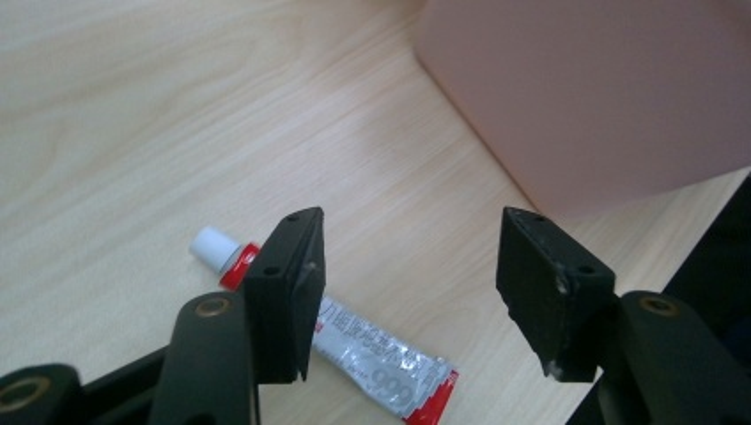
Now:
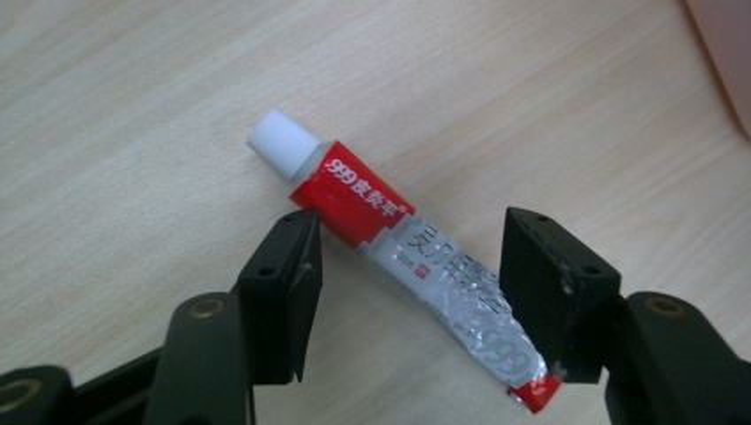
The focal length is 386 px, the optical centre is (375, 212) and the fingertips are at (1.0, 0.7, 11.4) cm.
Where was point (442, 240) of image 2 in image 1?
[330, 302]
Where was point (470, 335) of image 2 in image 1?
[362, 376]
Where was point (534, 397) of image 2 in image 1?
[423, 424]
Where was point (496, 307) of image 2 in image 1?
[377, 350]
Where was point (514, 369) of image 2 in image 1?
[402, 401]
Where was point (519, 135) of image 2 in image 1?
[386, 227]
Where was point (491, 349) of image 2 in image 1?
[381, 386]
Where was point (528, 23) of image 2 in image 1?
[383, 156]
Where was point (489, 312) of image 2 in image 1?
[372, 355]
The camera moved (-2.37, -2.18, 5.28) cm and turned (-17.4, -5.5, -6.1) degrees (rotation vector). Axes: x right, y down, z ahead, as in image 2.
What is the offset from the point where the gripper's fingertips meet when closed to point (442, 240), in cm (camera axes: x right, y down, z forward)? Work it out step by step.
Match in image 1: (330, 302)
Lens distortion: small
Corrected for the turn = (330, 302) rotated by (17.4, 5.5, 6.1) degrees = (365, 180)
Parallax in x = 365 - 442 = -77 px
Pixels from centre = 365 - 375 = -10 px
Depth = (focal length × move right - pixels from centre × move ahead) / parallax = (386 × (-2.37) - (-10) × 5.28) / (-77) = (-914.82 - (-52.8)) / (-77) = -862.02 / (-77) = 11.2 cm
Right of the camera = (x - centre x) × depth / focal length = (442 - 375) × 11.2 / 386 = 1.9 cm
Down from the camera = (y - centre y) × depth / focal length = (240 - 212) × 11.2 / 386 = 0.8 cm
From the fingertips = (right, down, depth) - fingertips = (1.9, 0.8, 11.2) - (1.0, 0.7, 11.4) = (0.9, 0.1, -0.2) cm
Would the fingertips close on that exact spot? yes
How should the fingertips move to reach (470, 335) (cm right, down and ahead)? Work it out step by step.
Match in image 1: (362, 376)
Lens distortion: small
Corrected for the turn = (362, 376) rotated by (17.4, 5.5, 6.1) degrees = (389, 250)
Parallax in y = 250 - 335 = -85 px
Pixels from centre = 250 - 212 = 38 px
Depth = (focal length × move down - pixels from centre × move ahead) / parallax = (386 × (-2.18) - 38 × 5.28) / (-85) = (-841.48 - 200.64) / (-85) = -1042.12 / (-85) = 12.3 cm
Right of the camera = (x - centre x) × depth / focal length = (470 - 375) × 12.3 / 386 = 3.0 cm
Down from the camera = (y - centre y) × depth / focal length = (335 - 212) × 12.3 / 386 = 3.9 cm
From the fingertips = (right, down, depth) - fingertips = (3.0, 3.9, 12.3) - (1.0, 0.7, 11.4) = (2.0, 3.2, 0.9) cm
Would the fingertips close on that exact spot? no
